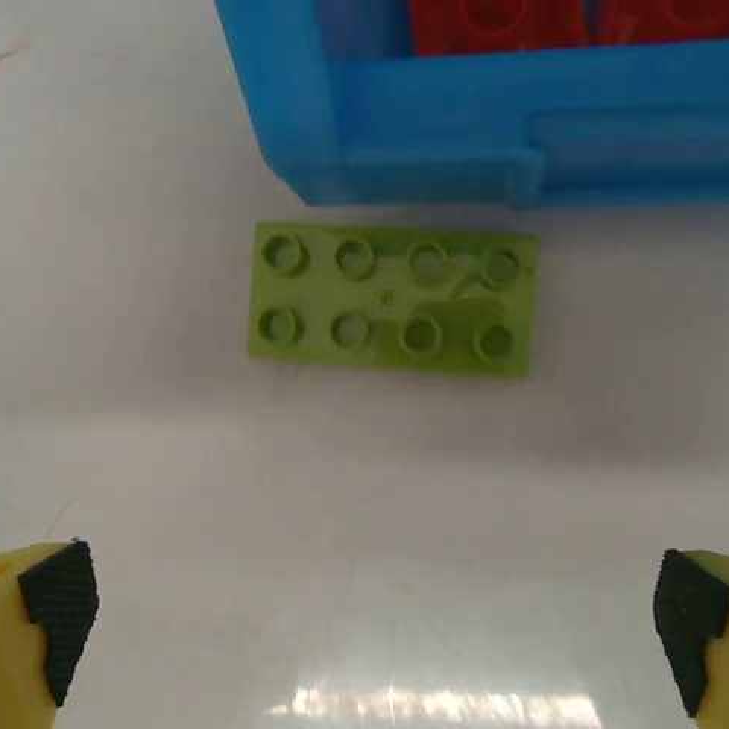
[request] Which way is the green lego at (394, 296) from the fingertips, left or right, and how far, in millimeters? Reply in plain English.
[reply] Laterally, the green lego at (394, 296) lies away from the gripper tips by 4mm right.
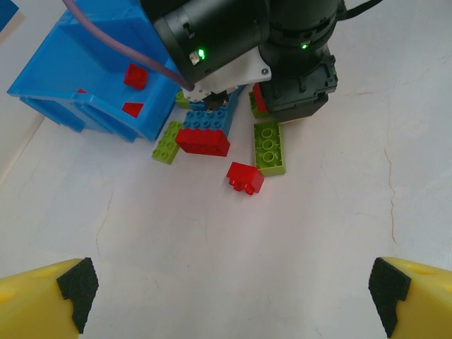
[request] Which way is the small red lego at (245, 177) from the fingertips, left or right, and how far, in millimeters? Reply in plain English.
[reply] Laterally, the small red lego at (245, 177) lies away from the gripper tips by 17mm right.
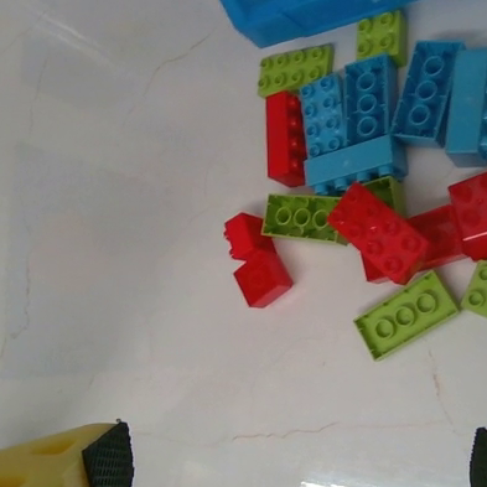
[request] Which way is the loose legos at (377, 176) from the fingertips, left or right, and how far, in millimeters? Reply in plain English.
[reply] Laterally, the loose legos at (377, 176) lies away from the gripper tips by 51mm right.
